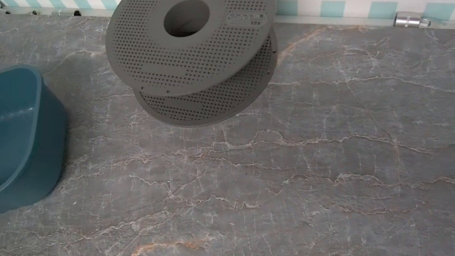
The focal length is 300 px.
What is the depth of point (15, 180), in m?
0.302
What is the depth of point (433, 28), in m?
0.336
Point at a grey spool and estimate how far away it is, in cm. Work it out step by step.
Location: (201, 108)
Opposite edges: (154, 117), (276, 61)
Size in the image = sqrt((276 - 154)**2 + (117 - 61)**2) = 134 px
Real size ~ 16.3 cm
Depth = focal length * real size / size in the image = 300 * 16.3 / 134 = 36.5 cm
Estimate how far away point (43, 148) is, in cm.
33.1
